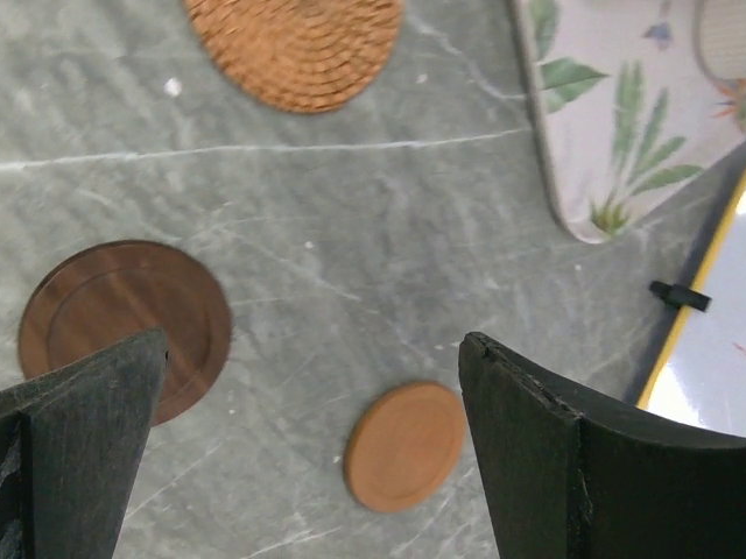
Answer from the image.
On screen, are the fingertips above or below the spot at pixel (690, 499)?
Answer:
above
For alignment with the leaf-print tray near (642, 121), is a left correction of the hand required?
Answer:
no
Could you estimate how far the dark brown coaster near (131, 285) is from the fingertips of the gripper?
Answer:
11.0 centimeters
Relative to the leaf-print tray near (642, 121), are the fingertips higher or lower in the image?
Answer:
lower
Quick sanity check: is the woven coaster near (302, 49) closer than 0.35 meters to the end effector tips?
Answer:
yes
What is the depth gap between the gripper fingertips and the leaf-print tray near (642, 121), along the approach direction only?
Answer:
23.1 centimeters
